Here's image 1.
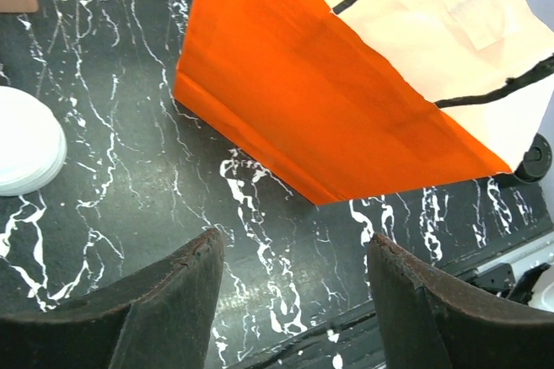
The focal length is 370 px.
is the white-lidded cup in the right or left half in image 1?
Left
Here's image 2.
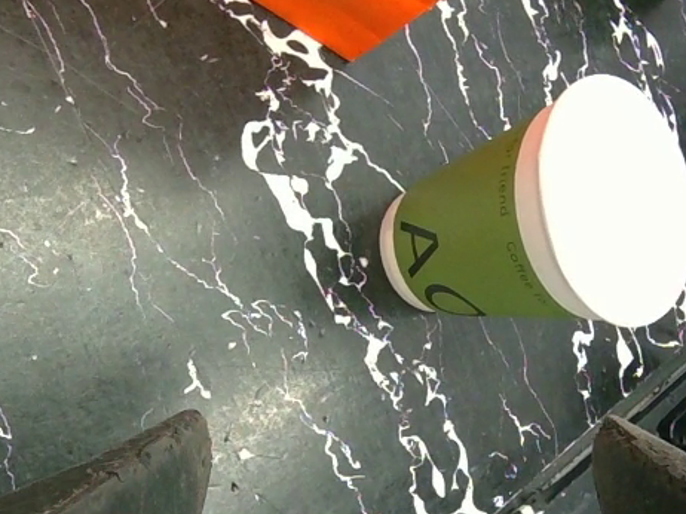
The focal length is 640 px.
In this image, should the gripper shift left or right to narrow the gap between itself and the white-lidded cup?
Right
